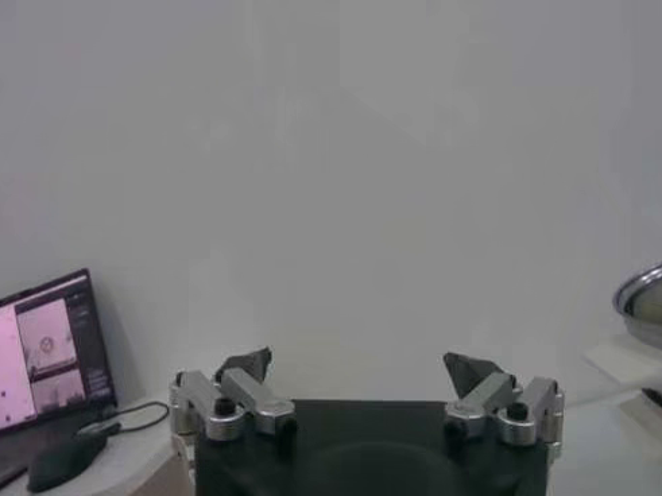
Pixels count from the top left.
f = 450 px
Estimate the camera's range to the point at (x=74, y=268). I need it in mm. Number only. 840
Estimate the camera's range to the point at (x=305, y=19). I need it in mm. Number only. 702
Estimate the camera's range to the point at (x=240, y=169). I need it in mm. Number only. 746
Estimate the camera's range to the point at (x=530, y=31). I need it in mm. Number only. 625
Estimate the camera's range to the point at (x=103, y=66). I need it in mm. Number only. 795
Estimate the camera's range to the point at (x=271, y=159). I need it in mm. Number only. 732
